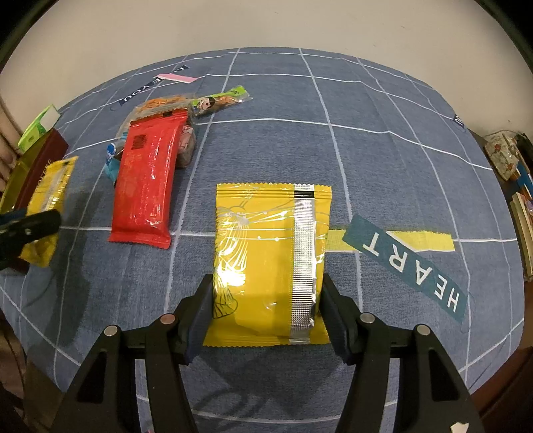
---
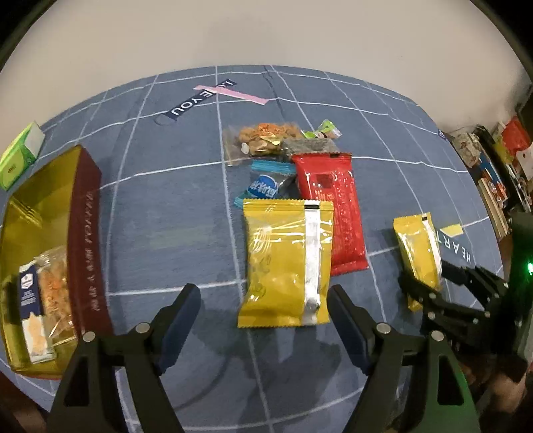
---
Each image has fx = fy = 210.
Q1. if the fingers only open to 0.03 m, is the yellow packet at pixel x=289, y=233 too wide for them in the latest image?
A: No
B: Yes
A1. B

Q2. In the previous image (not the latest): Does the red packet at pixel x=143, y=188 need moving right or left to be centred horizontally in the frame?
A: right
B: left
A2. A

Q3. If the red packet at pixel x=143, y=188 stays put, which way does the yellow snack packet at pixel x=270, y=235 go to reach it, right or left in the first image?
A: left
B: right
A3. A

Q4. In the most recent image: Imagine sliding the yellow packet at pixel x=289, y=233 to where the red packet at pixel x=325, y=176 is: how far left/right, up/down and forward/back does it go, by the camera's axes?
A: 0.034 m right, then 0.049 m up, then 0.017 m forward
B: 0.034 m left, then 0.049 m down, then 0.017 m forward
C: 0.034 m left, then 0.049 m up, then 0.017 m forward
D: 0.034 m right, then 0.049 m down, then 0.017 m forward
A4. A

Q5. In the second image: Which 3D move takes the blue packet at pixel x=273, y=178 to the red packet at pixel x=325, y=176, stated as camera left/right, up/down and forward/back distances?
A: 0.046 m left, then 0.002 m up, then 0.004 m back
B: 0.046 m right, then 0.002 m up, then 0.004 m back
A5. B

